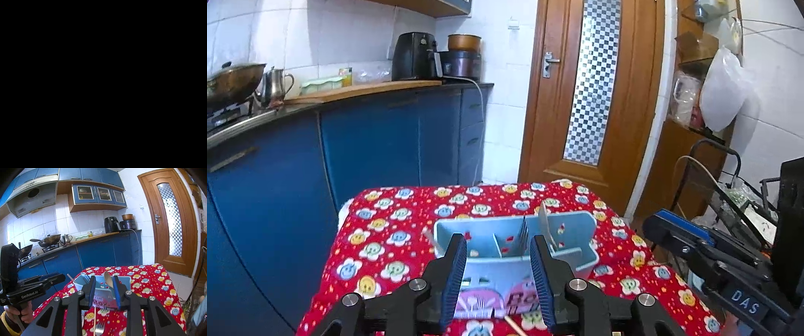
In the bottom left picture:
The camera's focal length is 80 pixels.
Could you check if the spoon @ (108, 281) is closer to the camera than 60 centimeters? Yes
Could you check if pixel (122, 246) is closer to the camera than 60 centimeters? No
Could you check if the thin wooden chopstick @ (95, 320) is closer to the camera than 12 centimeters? No
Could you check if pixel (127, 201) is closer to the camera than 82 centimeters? No
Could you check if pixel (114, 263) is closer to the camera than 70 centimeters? No
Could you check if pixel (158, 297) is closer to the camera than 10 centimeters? No
